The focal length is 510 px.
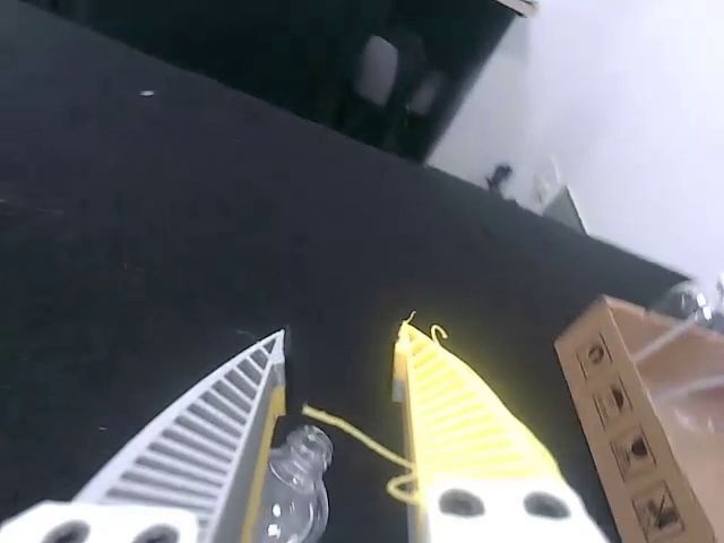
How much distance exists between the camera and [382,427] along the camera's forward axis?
0.863 feet

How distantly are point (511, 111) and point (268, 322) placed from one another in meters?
1.78

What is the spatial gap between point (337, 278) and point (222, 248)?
7.4 cm

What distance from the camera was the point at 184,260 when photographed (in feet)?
0.95

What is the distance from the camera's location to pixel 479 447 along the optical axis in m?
0.09

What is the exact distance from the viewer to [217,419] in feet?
0.32

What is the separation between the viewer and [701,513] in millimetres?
234

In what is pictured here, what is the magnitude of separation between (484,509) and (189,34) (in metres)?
0.75

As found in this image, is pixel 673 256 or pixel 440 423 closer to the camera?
pixel 440 423

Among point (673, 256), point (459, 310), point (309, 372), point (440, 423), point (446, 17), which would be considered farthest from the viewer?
point (446, 17)

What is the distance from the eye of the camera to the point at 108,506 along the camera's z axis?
2.92 inches

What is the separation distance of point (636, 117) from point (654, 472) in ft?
4.65

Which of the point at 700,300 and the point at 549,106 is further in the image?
the point at 549,106

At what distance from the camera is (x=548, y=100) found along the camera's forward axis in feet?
5.68

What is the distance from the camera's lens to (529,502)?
0.08m

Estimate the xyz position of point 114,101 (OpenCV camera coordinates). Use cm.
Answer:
(-16.8, -11.8, 37.2)

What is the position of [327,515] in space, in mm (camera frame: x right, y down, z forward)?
(-9, 106, 220)

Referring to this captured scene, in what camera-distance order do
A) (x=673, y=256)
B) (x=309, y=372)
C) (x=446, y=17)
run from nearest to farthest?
(x=309, y=372), (x=673, y=256), (x=446, y=17)

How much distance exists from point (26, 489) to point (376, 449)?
0.479ft

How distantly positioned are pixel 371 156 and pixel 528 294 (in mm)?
178

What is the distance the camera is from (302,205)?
37.0 centimetres

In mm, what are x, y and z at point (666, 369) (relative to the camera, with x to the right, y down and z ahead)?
(219, 72, 355)

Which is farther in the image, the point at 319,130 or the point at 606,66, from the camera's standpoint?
the point at 606,66
